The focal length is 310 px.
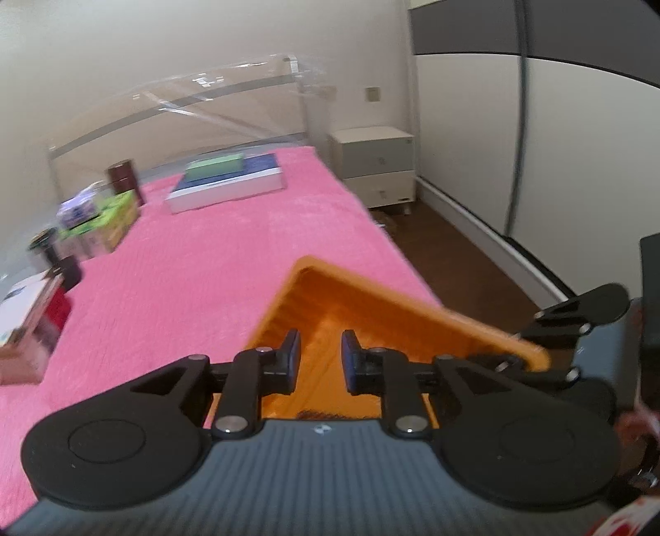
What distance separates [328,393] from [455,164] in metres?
1.484

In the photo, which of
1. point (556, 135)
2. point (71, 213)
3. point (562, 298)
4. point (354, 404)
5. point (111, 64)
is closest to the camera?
point (354, 404)

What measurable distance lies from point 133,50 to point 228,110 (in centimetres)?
70.8

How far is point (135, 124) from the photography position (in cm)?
132.5

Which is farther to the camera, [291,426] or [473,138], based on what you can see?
[473,138]

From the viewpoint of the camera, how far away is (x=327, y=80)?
151.4 centimetres

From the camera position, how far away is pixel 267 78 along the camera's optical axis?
54.77 inches

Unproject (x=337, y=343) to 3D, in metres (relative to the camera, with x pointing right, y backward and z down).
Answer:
(0.017, -0.343, 0.093)

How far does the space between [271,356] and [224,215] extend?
28.45 inches

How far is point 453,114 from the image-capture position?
1322mm

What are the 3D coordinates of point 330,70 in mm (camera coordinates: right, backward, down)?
(45, -1489, -1068)

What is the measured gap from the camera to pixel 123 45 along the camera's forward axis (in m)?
1.105

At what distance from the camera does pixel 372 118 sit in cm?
170.2

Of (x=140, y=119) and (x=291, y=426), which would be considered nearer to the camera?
(x=291, y=426)

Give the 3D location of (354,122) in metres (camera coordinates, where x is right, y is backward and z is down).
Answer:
(0.188, -1.687, -0.819)

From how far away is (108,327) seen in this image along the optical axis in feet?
1.490

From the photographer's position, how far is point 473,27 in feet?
2.968

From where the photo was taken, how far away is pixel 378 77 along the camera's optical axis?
5.126 feet

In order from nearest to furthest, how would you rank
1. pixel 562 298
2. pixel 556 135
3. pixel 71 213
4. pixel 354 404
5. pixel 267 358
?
pixel 267 358 → pixel 354 404 → pixel 71 213 → pixel 556 135 → pixel 562 298

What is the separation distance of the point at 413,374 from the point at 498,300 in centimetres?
125.3

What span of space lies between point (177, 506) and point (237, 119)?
5.482ft

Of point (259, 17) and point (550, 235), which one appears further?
point (259, 17)

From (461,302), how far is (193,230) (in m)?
1.009
